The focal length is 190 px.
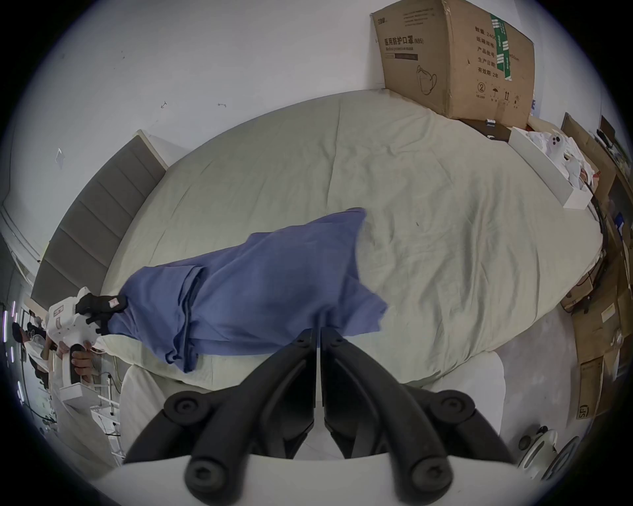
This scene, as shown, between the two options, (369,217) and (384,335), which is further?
(369,217)

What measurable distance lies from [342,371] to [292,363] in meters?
0.022

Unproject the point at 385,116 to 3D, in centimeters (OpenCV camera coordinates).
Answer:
(22.0, -43.6, 46.3)

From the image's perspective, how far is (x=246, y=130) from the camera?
0.709m

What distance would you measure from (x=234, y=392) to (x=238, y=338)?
0.559 feet

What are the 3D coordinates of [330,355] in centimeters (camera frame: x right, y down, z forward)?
(0.7, 4.8, 7.9)

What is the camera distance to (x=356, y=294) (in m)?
0.198

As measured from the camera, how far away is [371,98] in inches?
24.30

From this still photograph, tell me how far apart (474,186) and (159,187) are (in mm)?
1242

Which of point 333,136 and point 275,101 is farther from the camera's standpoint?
point 275,101

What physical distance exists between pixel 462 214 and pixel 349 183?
196mm

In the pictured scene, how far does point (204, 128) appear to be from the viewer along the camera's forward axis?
84.2 cm

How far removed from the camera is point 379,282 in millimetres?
208

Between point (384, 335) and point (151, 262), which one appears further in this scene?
point (151, 262)

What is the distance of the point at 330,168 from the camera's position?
348 mm

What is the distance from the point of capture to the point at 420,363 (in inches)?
5.88

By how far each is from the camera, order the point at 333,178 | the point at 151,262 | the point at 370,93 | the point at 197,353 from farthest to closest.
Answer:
1. the point at 370,93
2. the point at 151,262
3. the point at 333,178
4. the point at 197,353

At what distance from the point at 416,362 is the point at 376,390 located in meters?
0.142

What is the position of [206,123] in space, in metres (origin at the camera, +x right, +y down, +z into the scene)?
(-0.658, -0.781, 0.814)

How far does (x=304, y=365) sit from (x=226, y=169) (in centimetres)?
58.8

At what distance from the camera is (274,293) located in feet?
0.661

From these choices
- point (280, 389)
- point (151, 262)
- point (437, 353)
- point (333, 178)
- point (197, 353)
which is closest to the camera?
point (280, 389)

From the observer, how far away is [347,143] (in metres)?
0.395
